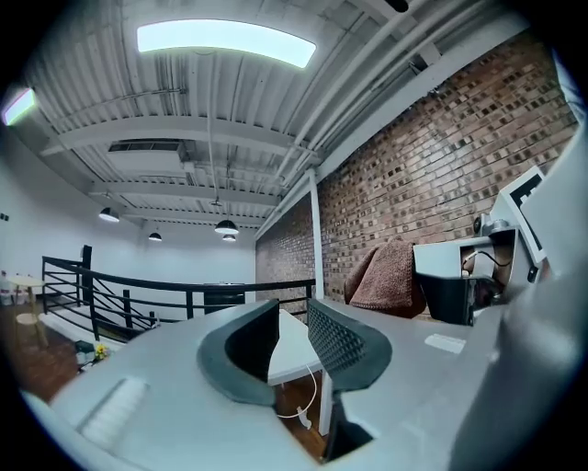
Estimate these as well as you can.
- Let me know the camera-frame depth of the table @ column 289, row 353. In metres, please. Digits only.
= 0.54
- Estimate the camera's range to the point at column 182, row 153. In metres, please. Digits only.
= 1.61
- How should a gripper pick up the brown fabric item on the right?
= Pinch a fold and lift gently
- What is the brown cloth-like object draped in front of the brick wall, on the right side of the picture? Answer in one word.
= Towel
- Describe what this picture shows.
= A wide-angle view from behind a dark two-fingered gripper shows pale tabletops in an industrial-style room with a black railing, a brick wall, hanging lamps and a brown cloth on the right.
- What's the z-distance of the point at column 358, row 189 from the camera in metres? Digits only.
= 1.33
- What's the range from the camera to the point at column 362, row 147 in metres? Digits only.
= 1.27
